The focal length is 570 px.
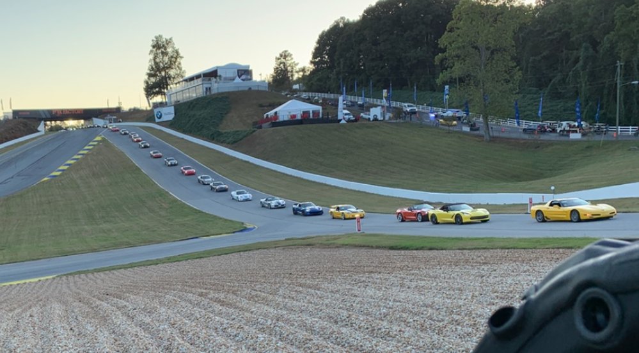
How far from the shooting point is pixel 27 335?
11828mm

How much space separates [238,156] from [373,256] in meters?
60.5

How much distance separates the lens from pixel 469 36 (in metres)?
70.5

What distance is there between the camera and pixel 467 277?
40.7ft

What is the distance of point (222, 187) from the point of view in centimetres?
5784

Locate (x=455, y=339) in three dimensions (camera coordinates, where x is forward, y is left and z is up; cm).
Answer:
(825, -197, -235)

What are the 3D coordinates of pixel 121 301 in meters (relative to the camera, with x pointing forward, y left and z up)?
(14.64, 5.07, -3.20)

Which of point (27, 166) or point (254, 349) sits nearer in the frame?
point (254, 349)

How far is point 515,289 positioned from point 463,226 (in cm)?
1846

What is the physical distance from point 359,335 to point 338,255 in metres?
10.5

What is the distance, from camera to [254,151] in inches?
3086

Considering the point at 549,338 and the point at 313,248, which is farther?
the point at 313,248

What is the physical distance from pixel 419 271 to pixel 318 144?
61.6 metres

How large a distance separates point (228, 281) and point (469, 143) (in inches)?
2380

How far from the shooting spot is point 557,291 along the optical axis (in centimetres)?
224

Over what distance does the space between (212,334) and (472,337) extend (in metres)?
4.63

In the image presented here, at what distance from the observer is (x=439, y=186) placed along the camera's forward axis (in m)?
49.8

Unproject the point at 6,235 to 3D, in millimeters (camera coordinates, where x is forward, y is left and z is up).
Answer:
(41938, 23009, -4344)

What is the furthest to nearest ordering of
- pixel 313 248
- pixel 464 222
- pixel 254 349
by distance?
pixel 464 222, pixel 313 248, pixel 254 349

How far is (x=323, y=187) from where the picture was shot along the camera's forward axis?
2235 inches

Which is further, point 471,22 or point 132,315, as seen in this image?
point 471,22

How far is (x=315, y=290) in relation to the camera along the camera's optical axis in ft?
42.7

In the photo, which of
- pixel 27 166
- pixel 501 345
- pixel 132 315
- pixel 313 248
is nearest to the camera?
pixel 501 345
